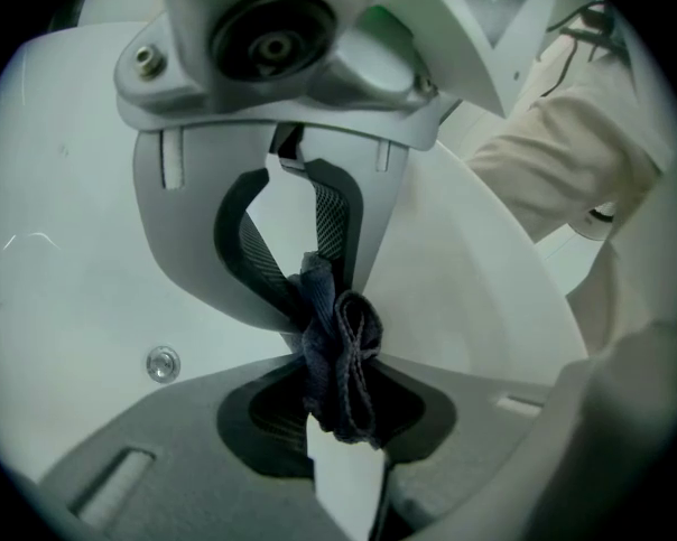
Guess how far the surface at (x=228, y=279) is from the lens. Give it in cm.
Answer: 7.2 cm
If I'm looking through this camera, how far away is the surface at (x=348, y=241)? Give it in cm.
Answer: 9.8 cm
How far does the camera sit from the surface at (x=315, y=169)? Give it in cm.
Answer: 7.3 cm
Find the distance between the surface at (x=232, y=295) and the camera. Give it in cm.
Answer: 7.7 cm
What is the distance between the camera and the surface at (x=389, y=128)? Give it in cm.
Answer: 6.7 cm
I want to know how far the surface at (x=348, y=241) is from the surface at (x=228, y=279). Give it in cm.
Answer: 6.7 cm
